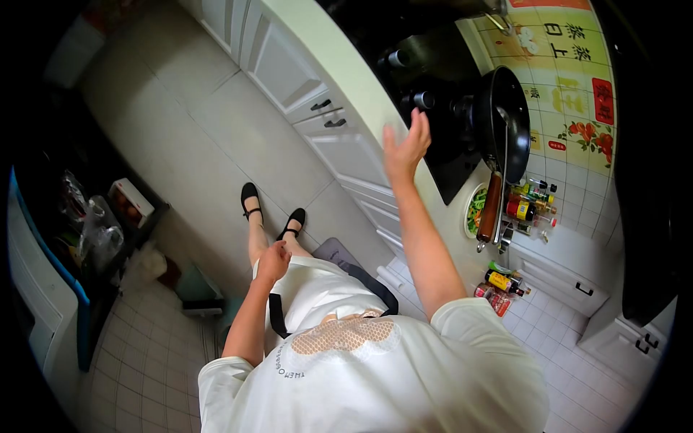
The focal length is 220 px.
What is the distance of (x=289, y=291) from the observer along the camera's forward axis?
0.553 metres

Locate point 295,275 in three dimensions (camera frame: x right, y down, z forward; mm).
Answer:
(-148, 147, 614)

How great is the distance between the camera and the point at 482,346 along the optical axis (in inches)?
7.56

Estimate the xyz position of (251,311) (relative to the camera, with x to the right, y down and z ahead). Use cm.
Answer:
(-18.4, 16.9, 37.6)

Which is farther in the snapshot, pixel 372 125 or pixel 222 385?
pixel 372 125

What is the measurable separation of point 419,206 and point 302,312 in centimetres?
31.1

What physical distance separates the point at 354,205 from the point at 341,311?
964 mm

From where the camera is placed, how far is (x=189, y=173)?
83.7 cm

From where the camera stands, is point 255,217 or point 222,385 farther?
point 255,217

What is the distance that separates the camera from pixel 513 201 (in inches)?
29.39

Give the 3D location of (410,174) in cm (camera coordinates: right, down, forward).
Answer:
(11.0, -8.7, 36.9)

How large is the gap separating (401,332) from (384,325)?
0.089 ft

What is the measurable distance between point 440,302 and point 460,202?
16.50 inches

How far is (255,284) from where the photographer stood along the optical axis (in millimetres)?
426

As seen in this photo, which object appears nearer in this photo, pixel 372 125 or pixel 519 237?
pixel 372 125

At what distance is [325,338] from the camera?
261mm

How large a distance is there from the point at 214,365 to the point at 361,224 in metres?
1.164

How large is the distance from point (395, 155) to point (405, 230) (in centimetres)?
13.3

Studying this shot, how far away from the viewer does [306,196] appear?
117.2 cm

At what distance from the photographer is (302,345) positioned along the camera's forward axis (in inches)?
9.78

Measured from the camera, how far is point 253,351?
1.068 ft

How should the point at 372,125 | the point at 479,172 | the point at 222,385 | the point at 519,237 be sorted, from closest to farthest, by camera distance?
the point at 222,385, the point at 372,125, the point at 479,172, the point at 519,237

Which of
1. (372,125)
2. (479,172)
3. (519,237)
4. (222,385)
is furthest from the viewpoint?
(519,237)
